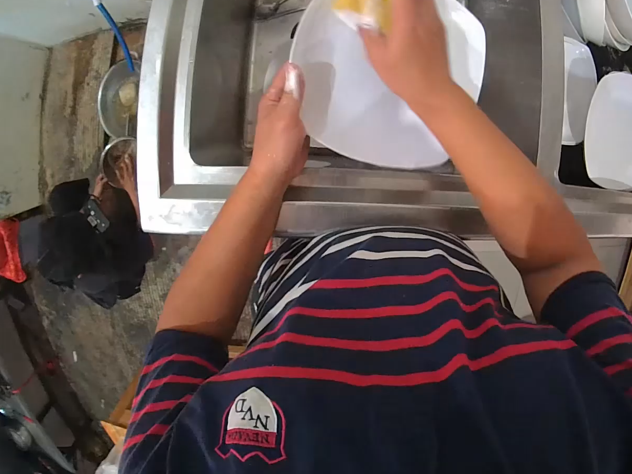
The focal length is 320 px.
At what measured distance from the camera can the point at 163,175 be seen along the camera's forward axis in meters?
0.39

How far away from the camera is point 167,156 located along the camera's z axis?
1.270 feet

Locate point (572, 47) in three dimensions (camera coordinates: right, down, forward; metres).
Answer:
(0.482, -0.366, 0.391)

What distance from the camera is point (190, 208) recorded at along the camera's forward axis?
0.40 meters

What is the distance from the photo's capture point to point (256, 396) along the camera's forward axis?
189 millimetres

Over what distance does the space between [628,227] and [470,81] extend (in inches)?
17.58

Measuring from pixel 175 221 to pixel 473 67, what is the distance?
0.44m

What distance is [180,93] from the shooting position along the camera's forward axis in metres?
0.37

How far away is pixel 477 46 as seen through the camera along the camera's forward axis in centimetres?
31.3

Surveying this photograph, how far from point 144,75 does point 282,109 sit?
0.22m

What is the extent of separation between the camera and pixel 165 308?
34.9 cm

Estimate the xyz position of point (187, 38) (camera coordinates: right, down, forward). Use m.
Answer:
(-0.185, -0.259, 0.351)

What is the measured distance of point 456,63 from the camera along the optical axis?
33.5 centimetres

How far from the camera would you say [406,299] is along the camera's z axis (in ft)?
0.84

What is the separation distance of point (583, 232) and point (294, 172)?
32.5 centimetres

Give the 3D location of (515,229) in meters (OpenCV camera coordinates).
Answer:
(0.201, -0.005, 0.283)

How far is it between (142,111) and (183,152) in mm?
84
